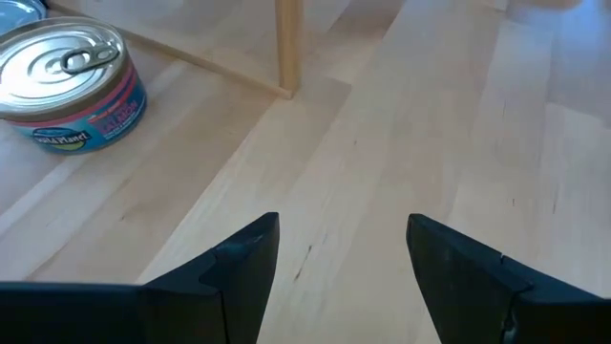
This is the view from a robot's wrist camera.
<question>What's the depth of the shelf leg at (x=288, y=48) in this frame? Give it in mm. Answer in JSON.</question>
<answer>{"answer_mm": 193}</answer>
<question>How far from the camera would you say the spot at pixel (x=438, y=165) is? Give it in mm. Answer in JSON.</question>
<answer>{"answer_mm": 202}</answer>
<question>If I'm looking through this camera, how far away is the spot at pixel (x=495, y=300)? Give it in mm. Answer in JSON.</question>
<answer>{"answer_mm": 61}</answer>
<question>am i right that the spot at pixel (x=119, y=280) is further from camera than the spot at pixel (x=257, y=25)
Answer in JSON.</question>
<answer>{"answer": false}</answer>
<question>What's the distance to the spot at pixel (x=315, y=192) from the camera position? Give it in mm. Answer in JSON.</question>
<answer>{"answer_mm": 189}</answer>
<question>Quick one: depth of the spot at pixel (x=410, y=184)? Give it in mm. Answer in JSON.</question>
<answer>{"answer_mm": 194}</answer>
